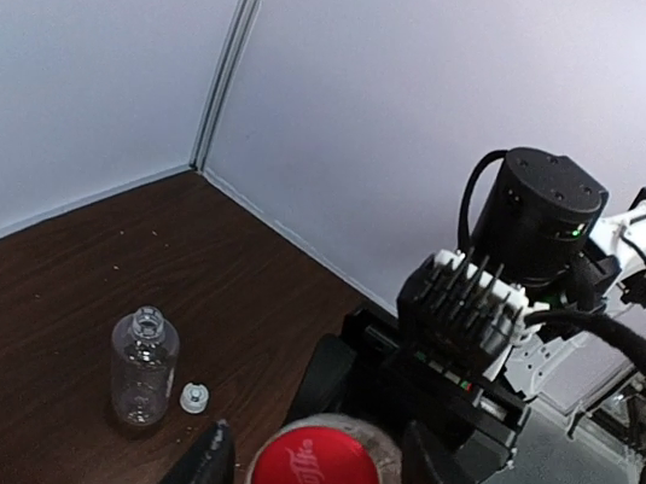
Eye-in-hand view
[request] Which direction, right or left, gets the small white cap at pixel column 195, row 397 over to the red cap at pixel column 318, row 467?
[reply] right
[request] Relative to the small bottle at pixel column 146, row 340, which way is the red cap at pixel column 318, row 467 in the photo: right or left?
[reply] right
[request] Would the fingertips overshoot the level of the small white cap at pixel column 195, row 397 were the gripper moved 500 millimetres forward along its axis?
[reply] yes
